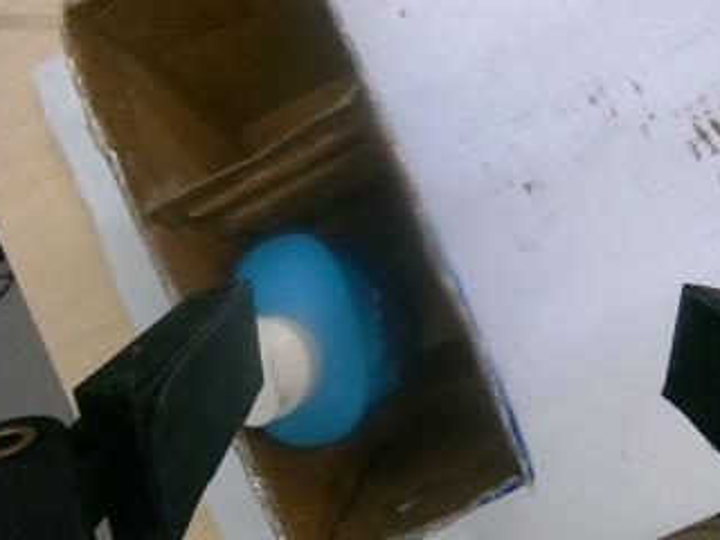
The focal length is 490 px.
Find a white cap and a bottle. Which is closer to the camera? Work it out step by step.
White cap: pixel (286, 343), depth: about 15.4 cm
Bottle: pixel (325, 322), depth: about 17.6 cm
Comparison: 15.4 < 17.6
Answer: white cap
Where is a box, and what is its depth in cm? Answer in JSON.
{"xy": [239, 129], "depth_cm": 34.7}
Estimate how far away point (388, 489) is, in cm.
23.6
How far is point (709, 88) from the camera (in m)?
0.337
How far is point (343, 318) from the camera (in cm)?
18.1
